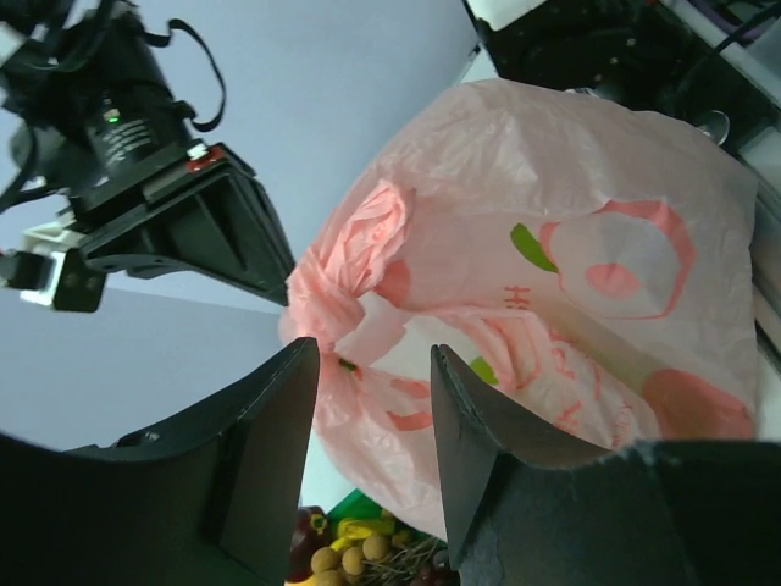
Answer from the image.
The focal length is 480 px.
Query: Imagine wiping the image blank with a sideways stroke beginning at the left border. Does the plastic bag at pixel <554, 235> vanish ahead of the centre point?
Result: no
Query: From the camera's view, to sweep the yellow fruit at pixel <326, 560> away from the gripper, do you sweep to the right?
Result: no
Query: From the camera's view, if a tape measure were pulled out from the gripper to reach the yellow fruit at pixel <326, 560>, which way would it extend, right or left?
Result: left
